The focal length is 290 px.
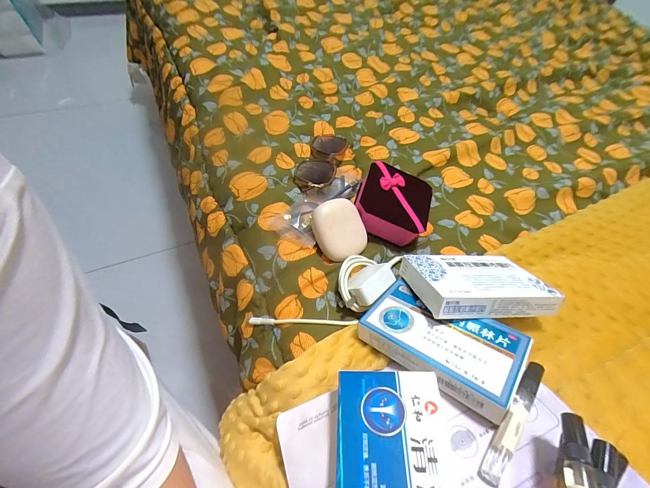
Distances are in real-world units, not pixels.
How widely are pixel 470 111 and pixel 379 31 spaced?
1.118ft

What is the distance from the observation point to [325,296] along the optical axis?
336mm

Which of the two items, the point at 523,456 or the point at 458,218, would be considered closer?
the point at 523,456

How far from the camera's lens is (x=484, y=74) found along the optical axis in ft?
2.15

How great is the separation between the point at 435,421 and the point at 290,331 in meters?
0.17

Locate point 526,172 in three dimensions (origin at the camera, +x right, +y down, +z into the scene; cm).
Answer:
(34.4, -12.2, 49.2)

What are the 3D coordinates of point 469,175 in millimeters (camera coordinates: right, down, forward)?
(235, -112, 469)

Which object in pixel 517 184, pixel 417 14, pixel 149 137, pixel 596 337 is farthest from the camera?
pixel 149 137

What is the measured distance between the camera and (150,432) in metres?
0.19

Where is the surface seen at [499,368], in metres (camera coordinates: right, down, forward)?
(0.143, 0.102, 0.237)

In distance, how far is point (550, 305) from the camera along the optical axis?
283 millimetres

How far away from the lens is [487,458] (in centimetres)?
21.6

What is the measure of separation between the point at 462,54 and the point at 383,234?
0.59 meters

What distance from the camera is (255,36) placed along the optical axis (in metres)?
0.64

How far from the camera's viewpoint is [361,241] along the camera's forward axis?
1.190 ft

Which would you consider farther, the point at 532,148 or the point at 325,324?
the point at 532,148

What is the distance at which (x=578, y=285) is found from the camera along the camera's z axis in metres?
0.34

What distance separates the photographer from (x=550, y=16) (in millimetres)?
859

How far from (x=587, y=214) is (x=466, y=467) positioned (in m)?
0.41

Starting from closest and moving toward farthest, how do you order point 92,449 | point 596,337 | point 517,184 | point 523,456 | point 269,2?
1. point 92,449
2. point 523,456
3. point 596,337
4. point 517,184
5. point 269,2

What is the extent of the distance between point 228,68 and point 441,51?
51.1 centimetres

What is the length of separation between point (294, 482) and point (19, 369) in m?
0.20
